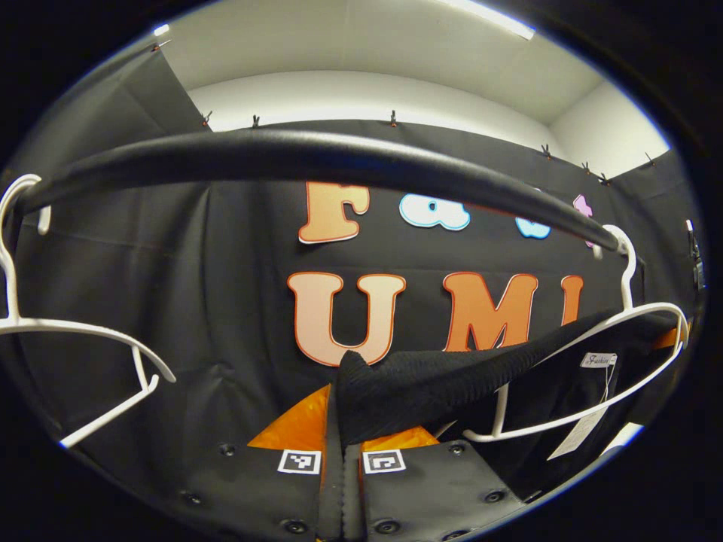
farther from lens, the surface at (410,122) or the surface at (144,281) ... The surface at (410,122)
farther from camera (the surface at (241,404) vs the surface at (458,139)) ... The surface at (458,139)
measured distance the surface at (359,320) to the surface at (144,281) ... 57.4 cm
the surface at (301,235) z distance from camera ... 68.6 cm
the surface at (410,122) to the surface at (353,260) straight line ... 72.2 cm
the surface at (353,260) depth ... 66.8 cm
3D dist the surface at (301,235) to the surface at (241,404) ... 64.6 cm
